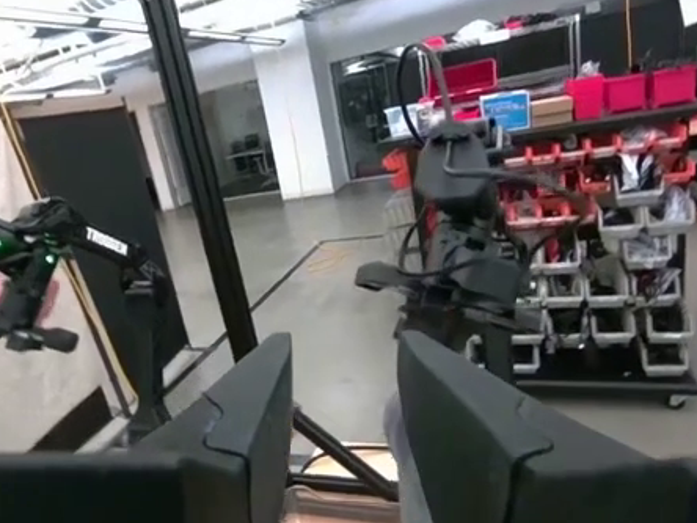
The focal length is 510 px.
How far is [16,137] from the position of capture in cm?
230.8

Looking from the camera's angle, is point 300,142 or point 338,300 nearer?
point 338,300

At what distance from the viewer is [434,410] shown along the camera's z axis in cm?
8.4

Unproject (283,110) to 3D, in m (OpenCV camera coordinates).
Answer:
(-0.826, -1.879, 6.256)

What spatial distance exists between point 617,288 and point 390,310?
1626 millimetres

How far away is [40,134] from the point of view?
2461 mm

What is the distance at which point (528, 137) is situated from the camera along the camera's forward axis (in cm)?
210.5

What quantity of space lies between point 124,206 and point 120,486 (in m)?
3.325

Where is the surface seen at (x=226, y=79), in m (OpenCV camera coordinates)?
(-1.523, -2.268, 6.157)

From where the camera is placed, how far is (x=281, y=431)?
0.274ft

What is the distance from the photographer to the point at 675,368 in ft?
7.501

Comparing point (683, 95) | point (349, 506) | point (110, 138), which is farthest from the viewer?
point (110, 138)

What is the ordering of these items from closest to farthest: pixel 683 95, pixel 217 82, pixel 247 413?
pixel 247 413, pixel 683 95, pixel 217 82

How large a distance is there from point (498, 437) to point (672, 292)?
2530 millimetres

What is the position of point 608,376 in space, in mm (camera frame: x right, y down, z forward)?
(1144, 510, 2364)

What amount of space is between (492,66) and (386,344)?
2.290 meters

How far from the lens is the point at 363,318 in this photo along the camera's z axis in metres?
3.577

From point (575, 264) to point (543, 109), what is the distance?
668mm

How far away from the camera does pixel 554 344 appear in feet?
8.091

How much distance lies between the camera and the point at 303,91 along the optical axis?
6.180 m

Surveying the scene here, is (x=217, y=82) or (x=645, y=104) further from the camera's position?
(x=217, y=82)

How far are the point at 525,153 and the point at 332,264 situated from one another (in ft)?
9.446

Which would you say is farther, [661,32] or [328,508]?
[661,32]
